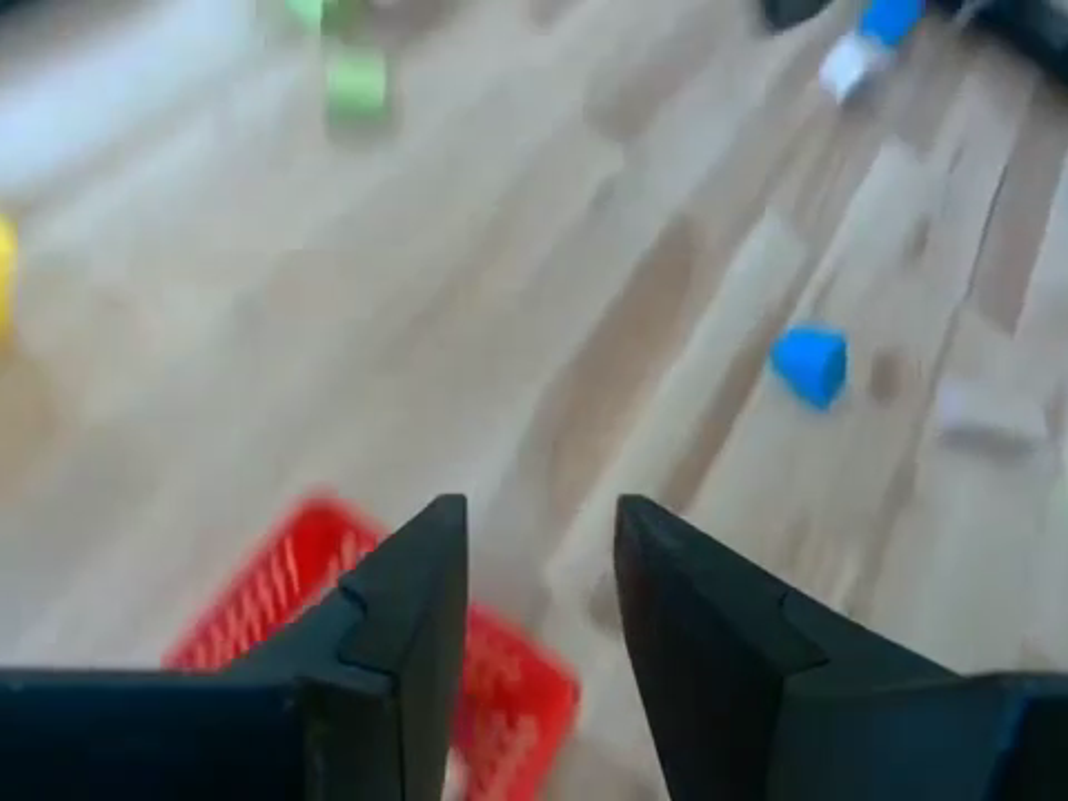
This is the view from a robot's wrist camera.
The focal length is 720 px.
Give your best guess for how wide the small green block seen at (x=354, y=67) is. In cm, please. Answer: 3.1 centimeters
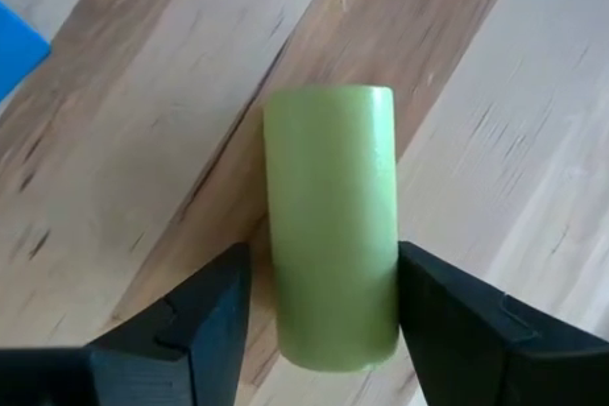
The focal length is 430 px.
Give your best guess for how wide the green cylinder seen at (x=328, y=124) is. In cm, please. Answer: 2.8 centimeters
